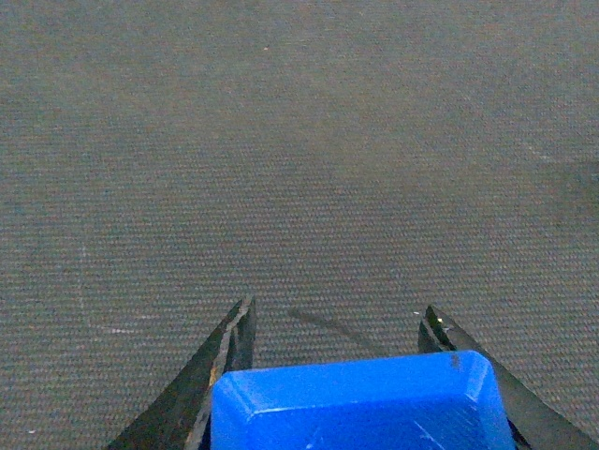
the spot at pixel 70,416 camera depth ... 12.2 cm
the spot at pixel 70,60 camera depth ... 19.6 cm
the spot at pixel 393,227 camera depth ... 15.4 cm
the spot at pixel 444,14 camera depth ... 21.6 cm
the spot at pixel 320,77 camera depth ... 19.2 cm
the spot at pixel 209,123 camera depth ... 17.7 cm
